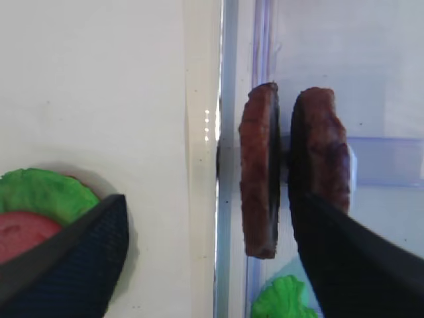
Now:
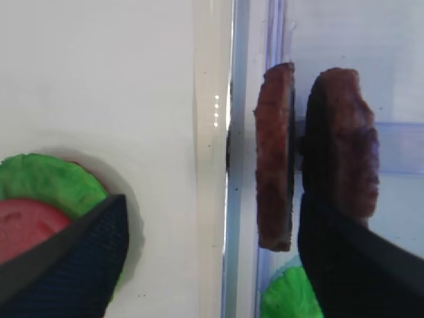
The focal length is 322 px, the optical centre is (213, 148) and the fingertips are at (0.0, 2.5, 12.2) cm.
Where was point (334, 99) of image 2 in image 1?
[310, 116]
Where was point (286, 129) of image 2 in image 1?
[266, 144]
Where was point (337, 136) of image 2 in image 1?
[313, 150]
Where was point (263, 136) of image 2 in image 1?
[246, 150]
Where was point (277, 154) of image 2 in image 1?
[259, 166]
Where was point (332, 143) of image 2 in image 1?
[308, 156]
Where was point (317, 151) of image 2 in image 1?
[298, 164]
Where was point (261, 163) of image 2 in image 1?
[245, 175]
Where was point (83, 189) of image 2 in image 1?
[80, 202]
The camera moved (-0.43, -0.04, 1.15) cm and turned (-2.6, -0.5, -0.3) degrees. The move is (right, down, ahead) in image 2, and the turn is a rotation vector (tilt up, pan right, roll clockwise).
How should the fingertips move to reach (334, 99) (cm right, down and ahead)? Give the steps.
Same point in image 1: (310, 116)
Lens distortion: small
Without the rotation = (310, 116) rotated by (2.6, 0.5, 0.3) degrees = (314, 102)
Disparity in x = 314 - 334 = -20 px
Pixels from centre = 314 - 213 = 101 px
Depth = (focal length * move right - pixels from centre * move ahead) / disparity = (322 * (-0.43) - 101 * 1.15) / (-20) = (-138.46 - 116.15) / (-20) = -254.61 / (-20) = 12.7 cm
Right of the camera = (x - centre x) * depth / focal length = (334 - 213) * 12.7 / 322 = 4.8 cm
Down from the camera = (y - centre y) * depth / focal length = (99 - 148) * 12.7 / 322 = -1.9 cm
From the fingertips = (right, down, depth) - fingertips = (4.8, -1.9, 12.7) - (0.0, 2.5, 12.2) = (4.8, -4.4, 0.5) cm
Between the fingers? no
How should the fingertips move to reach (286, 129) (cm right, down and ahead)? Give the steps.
Same point in image 1: (266, 144)
Lens distortion: small
Without the rotation = (266, 144) rotated by (2.6, 0.5, 0.3) degrees = (269, 130)
Disparity in x = 269 - 286 = -17 px
Pixels from centre = 269 - 213 = 56 px
Depth = (focal length * move right - pixels from centre * move ahead) / disparity = (322 * (-0.43) - 56 * 1.15) / (-17) = (-138.46 - 64.4) / (-17) = -202.86 / (-17) = 11.9 cm
Right of the camera = (x - centre x) * depth / focal length = (286 - 213) * 11.9 / 322 = 2.7 cm
Down from the camera = (y - centre y) * depth / focal length = (129 - 148) * 11.9 / 322 = -0.7 cm
From the fingertips = (right, down, depth) - fingertips = (2.7, -0.7, 11.9) - (0.0, 2.5, 12.2) = (2.7, -3.2, -0.3) cm
Between the fingers? no
